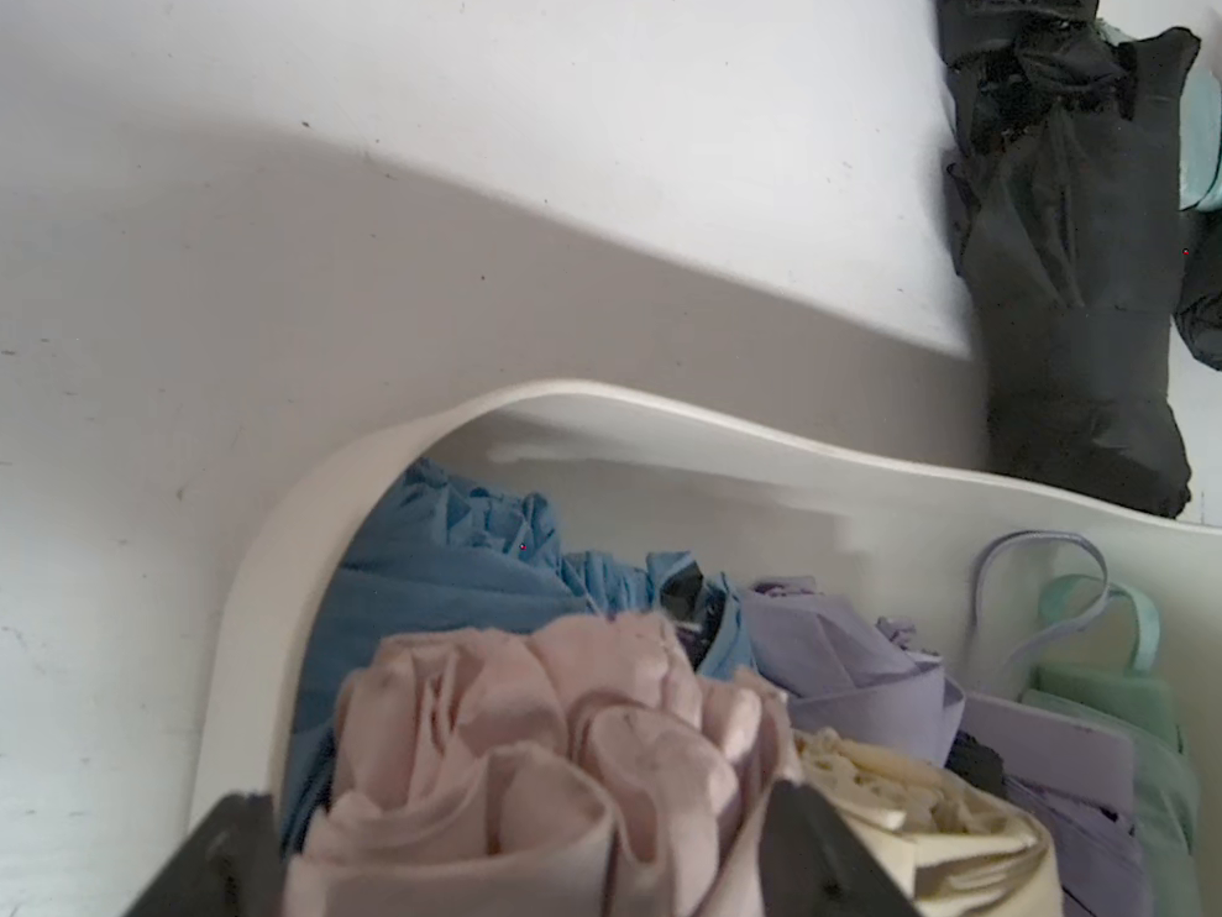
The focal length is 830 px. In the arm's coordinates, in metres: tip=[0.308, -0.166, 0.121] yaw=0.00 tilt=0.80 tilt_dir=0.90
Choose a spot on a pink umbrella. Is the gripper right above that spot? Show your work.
Pink umbrella: at (508, 858)
Spot straight below the gripper: (410, 748)
Gap right in the image ≈ 0.006 m
Gap up in the image ≈ -0.009 m
Image right, in the arm's axes = (cos(yaw), sin(yaw)) = (cos(0.00), sin(0.00)) = (1.000, 0.000)
Image up, in the arm's axes = (-sin(yaw), cos(yaw)) = (0.000, 1.000)
Move = gap right × image right + gap up × image up = 0.006 × (1.000, 0.000) + (-0.009) × (0.000, 1.000) = (0.006, -0.009) m
Goal = tip + move = (0.308, -0.166) + (0.006, -0.009) = (0.314, -0.175) m
Distance to move = √(0.006² + (-0.009)²) = 0.011 m
Lined up (within 0.02 m)? 0.011 < 0.02, so yes
